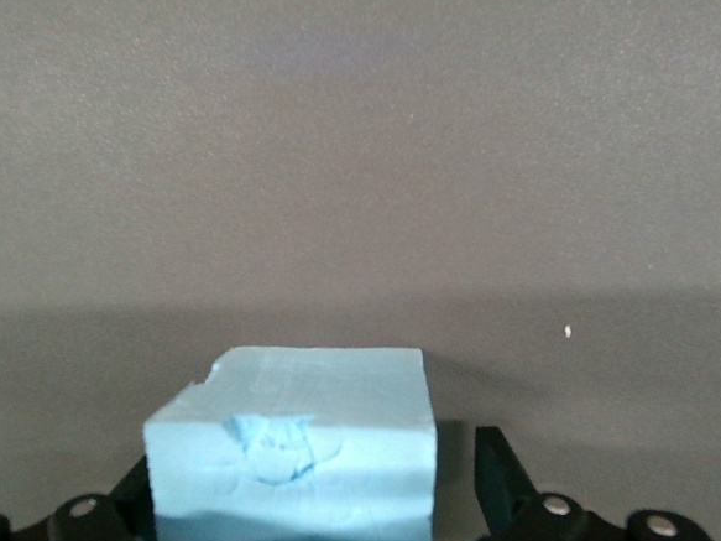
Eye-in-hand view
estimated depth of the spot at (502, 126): 14.0 cm
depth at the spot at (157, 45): 14.0 cm
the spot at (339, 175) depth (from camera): 14.4 cm
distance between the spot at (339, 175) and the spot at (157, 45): 6.6 cm
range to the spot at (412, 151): 14.2 cm
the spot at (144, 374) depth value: 15.3 cm
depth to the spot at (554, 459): 15.3 cm
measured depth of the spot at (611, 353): 14.8 cm
